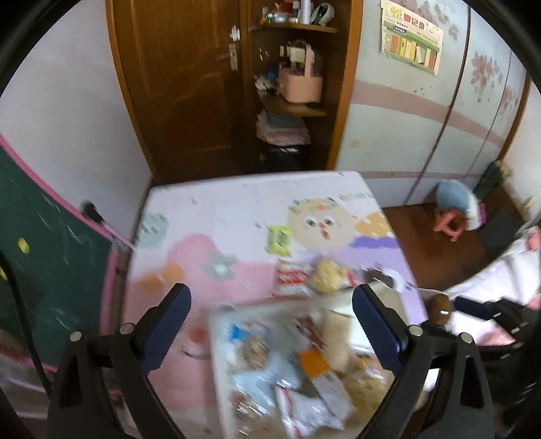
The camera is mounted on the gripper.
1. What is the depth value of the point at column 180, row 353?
The depth at the point at column 180, row 353 is 317 millimeters.
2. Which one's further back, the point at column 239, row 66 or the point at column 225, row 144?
Of the point at column 239, row 66 and the point at column 225, row 144, the one farther from the camera is the point at column 225, row 144.
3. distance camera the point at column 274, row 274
In camera coordinates, the point at column 274, row 274 has a depth of 421 millimeters.
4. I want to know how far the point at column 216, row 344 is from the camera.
Measured from the camera, the point at column 216, row 344 is 268 millimeters away.
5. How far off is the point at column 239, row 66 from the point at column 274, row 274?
The actual distance between the point at column 274, row 274 and the point at column 239, row 66 is close to 1301 millimeters.
